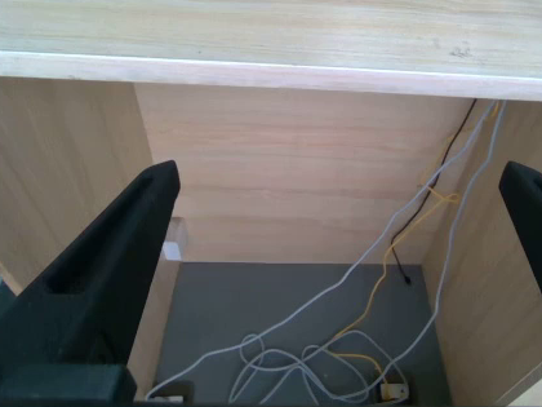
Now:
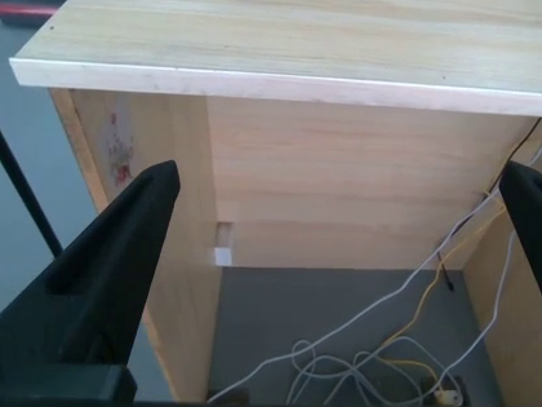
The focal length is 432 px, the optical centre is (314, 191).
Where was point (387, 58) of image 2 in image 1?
[130, 34]
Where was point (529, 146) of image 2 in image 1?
[463, 137]
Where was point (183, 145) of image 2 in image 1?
[92, 136]
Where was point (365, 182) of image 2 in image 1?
[307, 175]
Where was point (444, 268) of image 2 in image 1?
[399, 262]
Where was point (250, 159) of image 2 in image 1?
[188, 152]
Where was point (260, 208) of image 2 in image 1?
[205, 202]
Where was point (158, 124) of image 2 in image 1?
[34, 113]
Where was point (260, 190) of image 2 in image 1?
[202, 183]
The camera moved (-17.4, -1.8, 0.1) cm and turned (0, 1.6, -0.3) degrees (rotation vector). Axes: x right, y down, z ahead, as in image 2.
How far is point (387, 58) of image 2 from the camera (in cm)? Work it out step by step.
In image 1: (130, 34)
Lens distortion: small
Corrected for the turn = (130, 34) rotated by (0, -1.6, 0.3) degrees = (116, 31)
Shift in x = 116 - 387 = -271 px
Pixels from centre = 116 - 314 = -198 px
Depth = (focal length * move right - pixels from centre * move ahead) / shift = (432 * (-17.4) - (-198) * 0.1) / (-271) = (-7516.8 - (-19.8)) / (-271) = -7497 / (-271) = 27.7 cm
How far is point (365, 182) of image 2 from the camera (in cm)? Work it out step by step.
In image 1: (307, 175)
Lens distortion: small
Corrected for the turn = (307, 175) rotated by (0, -1.6, 0.3) degrees = (295, 175)
Shift in x = 295 - 365 = -70 px
Pixels from centre = 295 - 314 = -19 px
Depth = (focal length * move right - pixels from centre * move ahead) / shift = (432 * (-17.4) - (-19) * 0.1) / (-70) = (-7516.8 - (-1.9)) / (-70) = -7514.9 / (-70) = 107.4 cm
